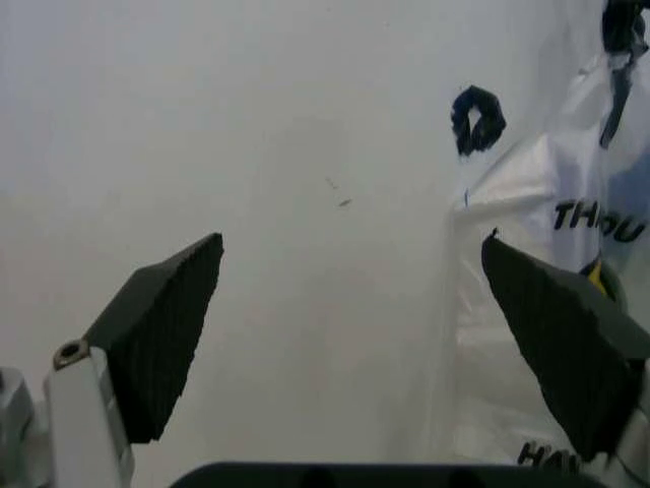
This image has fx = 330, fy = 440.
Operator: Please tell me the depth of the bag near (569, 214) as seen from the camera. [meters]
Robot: 0.306 meters.
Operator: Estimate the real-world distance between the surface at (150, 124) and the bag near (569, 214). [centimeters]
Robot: 38.7 centimeters.
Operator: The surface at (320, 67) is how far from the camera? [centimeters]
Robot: 30.9 centimeters.
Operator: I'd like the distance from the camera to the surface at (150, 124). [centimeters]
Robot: 28.7 centimeters.
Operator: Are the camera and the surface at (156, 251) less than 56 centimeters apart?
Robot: Yes.
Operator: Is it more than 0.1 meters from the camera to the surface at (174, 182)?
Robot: Yes.
